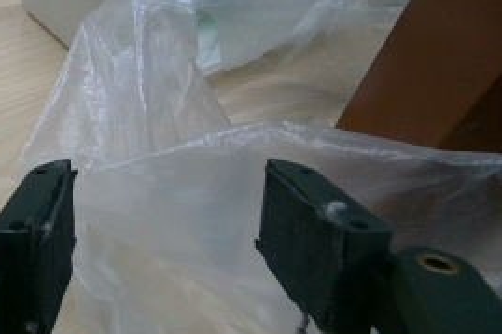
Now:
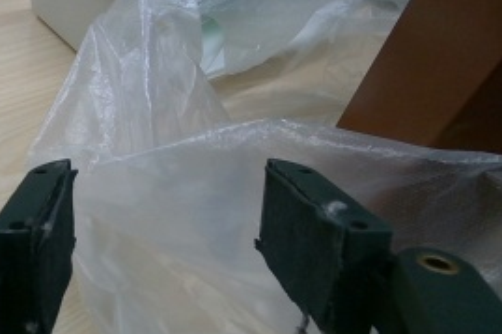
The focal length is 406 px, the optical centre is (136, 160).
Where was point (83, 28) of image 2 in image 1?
[74, 26]
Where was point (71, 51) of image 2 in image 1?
[63, 47]
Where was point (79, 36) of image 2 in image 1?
[70, 33]
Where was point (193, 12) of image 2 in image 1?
[187, 7]
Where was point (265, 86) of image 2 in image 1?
[262, 81]
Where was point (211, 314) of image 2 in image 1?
[211, 318]
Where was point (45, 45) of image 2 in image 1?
[37, 42]
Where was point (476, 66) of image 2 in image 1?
[487, 64]
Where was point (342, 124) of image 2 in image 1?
[343, 124]
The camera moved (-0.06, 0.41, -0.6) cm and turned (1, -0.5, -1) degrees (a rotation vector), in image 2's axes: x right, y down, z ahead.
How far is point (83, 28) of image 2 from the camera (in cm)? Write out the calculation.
Same point in image 1: (74, 26)
Lens distortion: small
With the camera's turn undone = (74, 26) rotated by (-1, 0.5, 1) degrees = (80, 33)
Parallax in y = 33 - 28 = 5 px, too small to triangulate
Depth ~ 31.5 cm
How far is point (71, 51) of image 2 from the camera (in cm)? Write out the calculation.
Same point in image 1: (63, 47)
Lens distortion: small
With the camera's turn undone = (63, 47) rotated by (-1, 0.5, 1) degrees = (69, 54)
Parallax in y = 54 - 51 = 3 px, too small to triangulate
Depth ~ 35.1 cm
